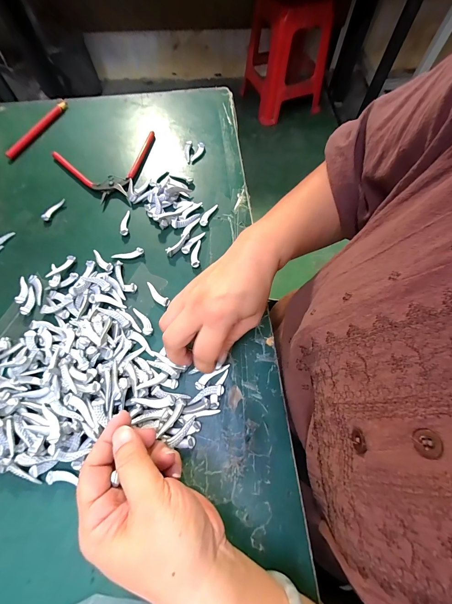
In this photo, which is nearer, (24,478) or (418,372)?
(418,372)

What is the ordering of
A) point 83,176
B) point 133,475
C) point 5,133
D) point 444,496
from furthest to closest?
point 5,133, point 83,176, point 133,475, point 444,496

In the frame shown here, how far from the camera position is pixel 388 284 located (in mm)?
166

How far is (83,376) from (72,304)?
3.56 inches

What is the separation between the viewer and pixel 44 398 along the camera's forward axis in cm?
25.4

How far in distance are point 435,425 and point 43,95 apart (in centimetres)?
204.6

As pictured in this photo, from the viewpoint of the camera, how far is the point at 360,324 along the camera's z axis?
0.177 meters

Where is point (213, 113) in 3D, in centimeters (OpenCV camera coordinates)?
(-2.0, -31.7, 44.1)

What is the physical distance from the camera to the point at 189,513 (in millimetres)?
158

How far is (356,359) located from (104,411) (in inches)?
8.50

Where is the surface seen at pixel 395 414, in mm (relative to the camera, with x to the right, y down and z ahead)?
(98, 64, 151)

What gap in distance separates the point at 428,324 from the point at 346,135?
0.781ft

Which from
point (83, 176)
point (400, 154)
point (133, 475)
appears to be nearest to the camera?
point (133, 475)

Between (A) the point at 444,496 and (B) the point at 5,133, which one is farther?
(B) the point at 5,133

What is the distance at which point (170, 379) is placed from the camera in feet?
0.864

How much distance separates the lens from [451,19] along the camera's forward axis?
1267mm

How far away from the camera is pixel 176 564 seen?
14.3 cm

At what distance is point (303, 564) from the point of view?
0.208m

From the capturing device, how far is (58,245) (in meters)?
0.335

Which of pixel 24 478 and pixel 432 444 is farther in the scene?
pixel 24 478

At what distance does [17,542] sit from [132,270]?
0.876ft

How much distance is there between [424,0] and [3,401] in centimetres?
215.8

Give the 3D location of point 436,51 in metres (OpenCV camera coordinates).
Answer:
(1.109, -1.319, 1.382)
